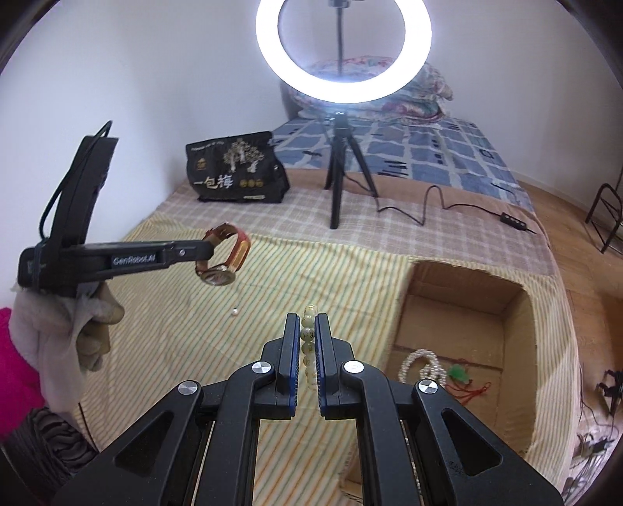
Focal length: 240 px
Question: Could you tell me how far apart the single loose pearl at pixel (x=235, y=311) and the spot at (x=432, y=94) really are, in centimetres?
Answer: 107.3

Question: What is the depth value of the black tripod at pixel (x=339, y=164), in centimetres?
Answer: 38.3

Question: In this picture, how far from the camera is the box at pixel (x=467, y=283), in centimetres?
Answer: 24.6

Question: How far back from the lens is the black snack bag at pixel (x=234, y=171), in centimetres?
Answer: 47.5

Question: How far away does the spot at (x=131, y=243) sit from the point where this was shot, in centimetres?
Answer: 12.3

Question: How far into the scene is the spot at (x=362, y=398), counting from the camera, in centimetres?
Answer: 6.6

